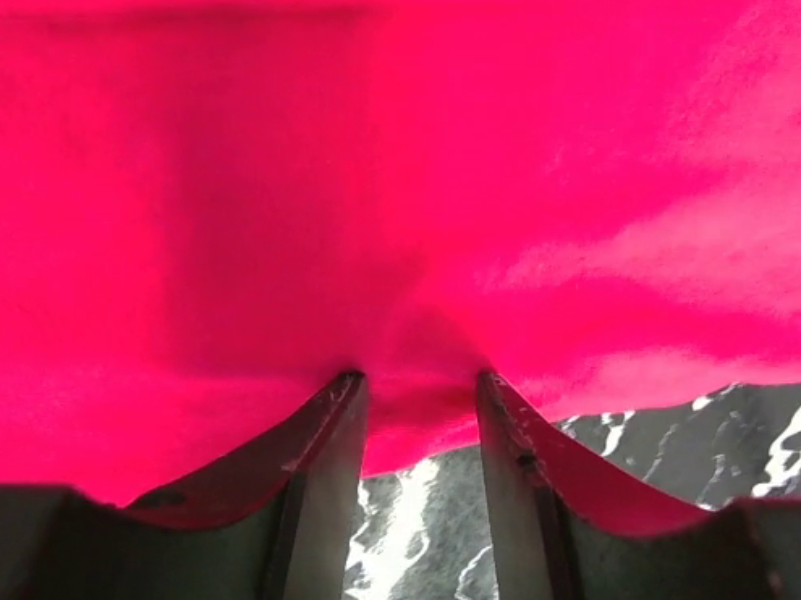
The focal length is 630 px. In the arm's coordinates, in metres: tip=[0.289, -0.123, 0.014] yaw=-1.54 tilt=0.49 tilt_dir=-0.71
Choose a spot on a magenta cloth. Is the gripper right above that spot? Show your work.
Magenta cloth: at (614, 160)
Spot straight below the gripper: (410, 380)
Offset right in the picture ≈ 0.044 m
Offset up in the picture ≈ 0.052 m
Picture right, in the arm's axes = (cos(yaw), sin(yaw)) = (cos(-1.54), sin(-1.54)) = (0.031, -1.000)
Picture up, in the arm's axes = (-sin(yaw), cos(yaw)) = (1.000, 0.031)
Move = offset right * picture right + offset up * picture up = 0.044 * (0.031, -1.000) + 0.052 * (1.000, 0.031) = (0.053, -0.042) m
Target = tip + move = (0.289, -0.123) + (0.053, -0.042) = (0.342, -0.165) m
Distance to move = sqrt(0.053^2 + (-0.042)^2) = 0.068 m
Lined up (within 0.02 m)? 0.068 >= 0.02, so no
